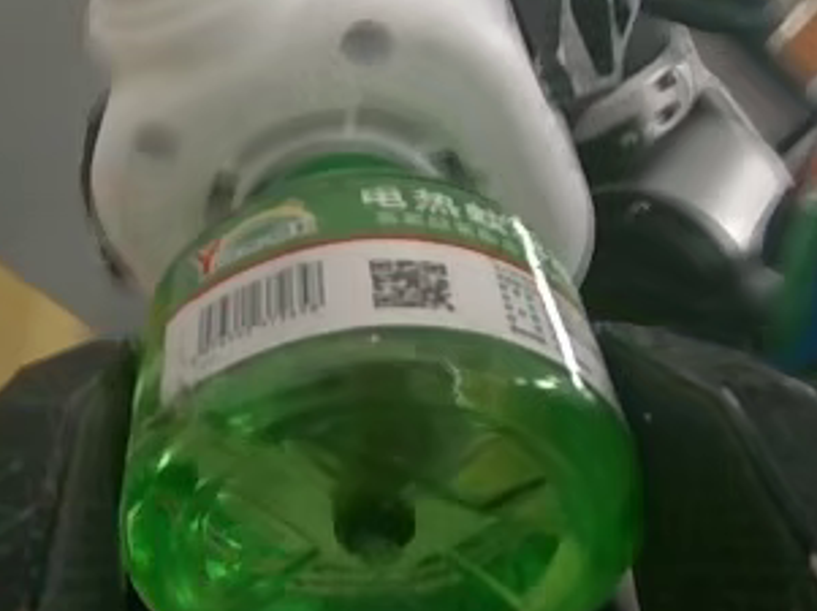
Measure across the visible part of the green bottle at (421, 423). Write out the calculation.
True size ≈ 3.7 cm
Opposite edges: (134, 423), (625, 423)
Apparent size = 625 − 134 = 491 px
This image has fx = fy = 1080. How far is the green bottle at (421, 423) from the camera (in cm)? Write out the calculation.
Depth = focal length × true size ÷ apparent size = 1080 × 3.7 ÷ 491 = 8.1 cm
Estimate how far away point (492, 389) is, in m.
0.077
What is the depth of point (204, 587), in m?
0.091
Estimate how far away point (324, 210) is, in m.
0.090
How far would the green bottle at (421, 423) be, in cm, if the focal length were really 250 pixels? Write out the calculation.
Depth = focal length × true size ÷ apparent size = 250 × 3.7 ÷ 491 = 1.9 cm
